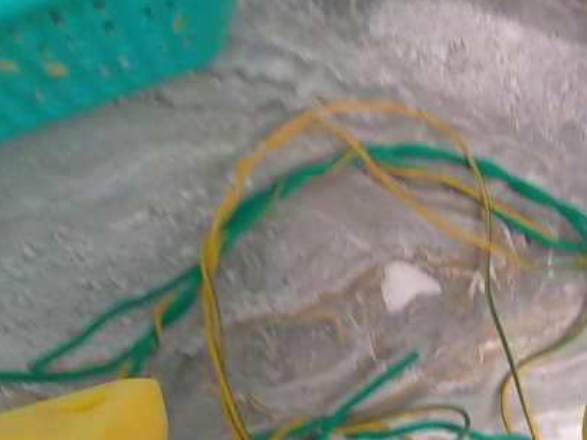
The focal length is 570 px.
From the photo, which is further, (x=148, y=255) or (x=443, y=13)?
(x=443, y=13)

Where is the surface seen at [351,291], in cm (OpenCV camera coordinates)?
(2.2, 2.6, 20.8)

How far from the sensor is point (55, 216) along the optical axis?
0.731ft

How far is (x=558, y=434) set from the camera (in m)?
0.187

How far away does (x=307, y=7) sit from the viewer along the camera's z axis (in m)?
0.250

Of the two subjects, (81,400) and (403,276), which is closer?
(81,400)

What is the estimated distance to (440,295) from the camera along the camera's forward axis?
0.205m

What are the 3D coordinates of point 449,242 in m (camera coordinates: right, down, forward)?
(0.060, 0.009, 0.212)

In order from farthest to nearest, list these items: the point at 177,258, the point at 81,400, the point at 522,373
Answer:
the point at 177,258 → the point at 522,373 → the point at 81,400

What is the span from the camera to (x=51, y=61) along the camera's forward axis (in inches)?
7.12

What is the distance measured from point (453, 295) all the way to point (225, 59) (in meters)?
0.136

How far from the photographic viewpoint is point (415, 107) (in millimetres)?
231

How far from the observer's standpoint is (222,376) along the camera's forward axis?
199 mm

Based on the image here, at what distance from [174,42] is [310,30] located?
6.7cm

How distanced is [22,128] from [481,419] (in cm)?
19.7

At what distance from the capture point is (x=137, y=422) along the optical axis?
0.294 feet

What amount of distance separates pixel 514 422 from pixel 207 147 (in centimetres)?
15.3

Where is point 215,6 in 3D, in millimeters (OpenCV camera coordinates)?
(-26, -72, 192)

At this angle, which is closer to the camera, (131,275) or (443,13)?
(131,275)

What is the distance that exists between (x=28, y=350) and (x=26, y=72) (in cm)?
9.4

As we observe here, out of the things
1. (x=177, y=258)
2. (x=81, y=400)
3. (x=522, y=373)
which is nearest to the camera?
(x=81, y=400)

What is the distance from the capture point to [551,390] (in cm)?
19.2

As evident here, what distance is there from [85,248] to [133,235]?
17 millimetres
